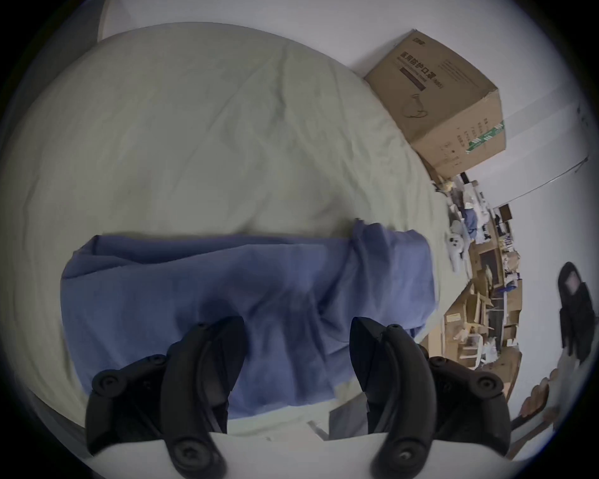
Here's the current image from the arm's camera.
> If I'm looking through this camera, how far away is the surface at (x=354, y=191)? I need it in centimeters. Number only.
24.8
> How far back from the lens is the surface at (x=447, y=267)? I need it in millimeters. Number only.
415
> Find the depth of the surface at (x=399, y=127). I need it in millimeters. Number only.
598
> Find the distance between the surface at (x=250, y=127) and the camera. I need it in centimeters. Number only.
19.1
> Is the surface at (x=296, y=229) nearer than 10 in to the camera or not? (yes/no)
yes
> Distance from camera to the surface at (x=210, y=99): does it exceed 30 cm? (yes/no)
no
